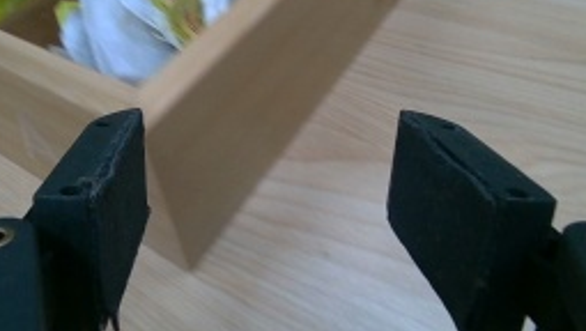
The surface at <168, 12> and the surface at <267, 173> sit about 8cm from each other.
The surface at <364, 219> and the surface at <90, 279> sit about 14cm from each other.
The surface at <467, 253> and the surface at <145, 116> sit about 8cm from each other.
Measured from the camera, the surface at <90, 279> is 6cm away.
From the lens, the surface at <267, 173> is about 21cm away.
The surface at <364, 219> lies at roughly 19cm from the camera.
